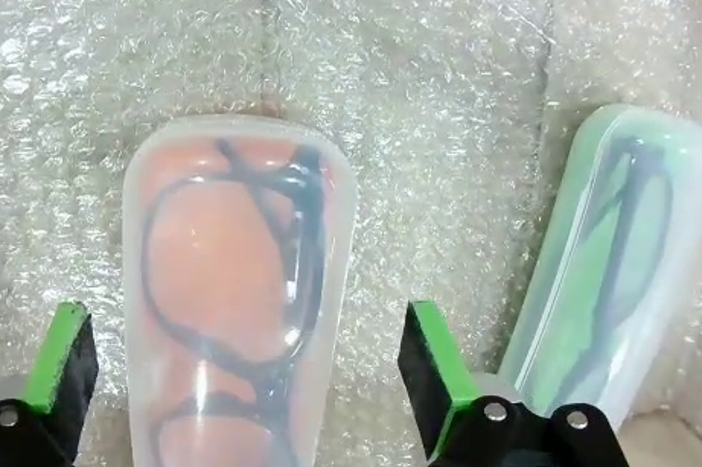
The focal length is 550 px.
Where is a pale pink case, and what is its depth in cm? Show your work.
Position in the image: (236, 286)
Edge pixels: (127, 314), (337, 314)
Size in pixels = 337 - 127 = 210 px
Real size: about 6.7 cm
Depth = focal length * real size / size in pixels = 550 * 6.7 / 210 = 17.5 cm
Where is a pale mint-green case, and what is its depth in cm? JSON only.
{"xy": [600, 270], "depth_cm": 15.3}
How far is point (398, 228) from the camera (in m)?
0.167
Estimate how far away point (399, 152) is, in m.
0.161
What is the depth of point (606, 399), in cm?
17.0
